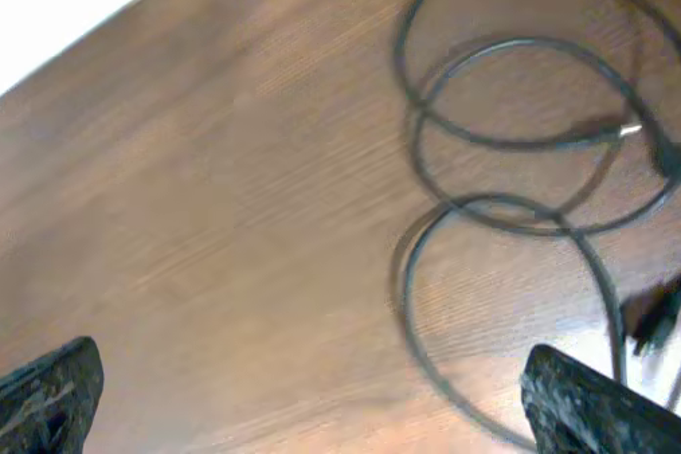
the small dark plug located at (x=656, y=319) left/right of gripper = right
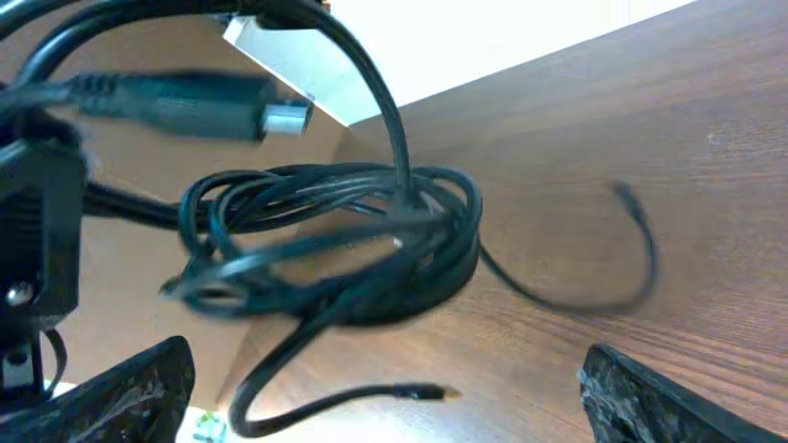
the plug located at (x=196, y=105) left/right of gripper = left
